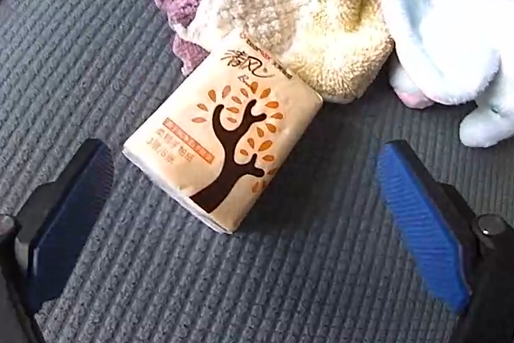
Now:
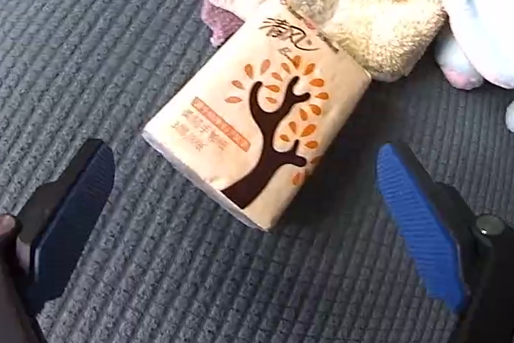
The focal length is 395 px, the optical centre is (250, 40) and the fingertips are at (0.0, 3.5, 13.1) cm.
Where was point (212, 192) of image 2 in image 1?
[183, 200]
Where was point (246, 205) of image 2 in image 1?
[211, 210]
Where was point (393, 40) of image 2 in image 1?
[344, 66]
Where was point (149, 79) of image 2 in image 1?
[128, 104]
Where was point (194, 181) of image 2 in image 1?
[167, 191]
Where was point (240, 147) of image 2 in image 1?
[205, 160]
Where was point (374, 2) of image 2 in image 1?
[328, 32]
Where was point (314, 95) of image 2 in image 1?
[270, 115]
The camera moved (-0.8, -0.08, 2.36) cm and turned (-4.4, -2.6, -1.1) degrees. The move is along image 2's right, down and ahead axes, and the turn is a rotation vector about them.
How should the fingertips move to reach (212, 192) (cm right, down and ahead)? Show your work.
Match in image 1: (183, 200)
Lens distortion: too large to triangulate
Estimated depth ≈ 12.5 cm
Right of the camera ≈ -1.3 cm
Down from the camera ≈ 5.1 cm
From the fingertips = (right, down, depth) − fingertips = (-1.3, 5.1, 12.5) − (0.0, 3.5, 13.1) = (-1.3, 1.6, -0.6) cm
Between the fingers? maybe
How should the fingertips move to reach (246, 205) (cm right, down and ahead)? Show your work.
Match in image 1: (211, 210)
Lens distortion: too large to triangulate
Estimated depth ≈ 12.0 cm
Right of the camera ≈ -0.1 cm
Down from the camera ≈ 5.3 cm
From the fingertips = (right, down, depth) − fingertips = (-0.1, 5.3, 12.0) − (0.0, 3.5, 13.1) = (-0.1, 1.8, -1.1) cm
Between the fingers? maybe
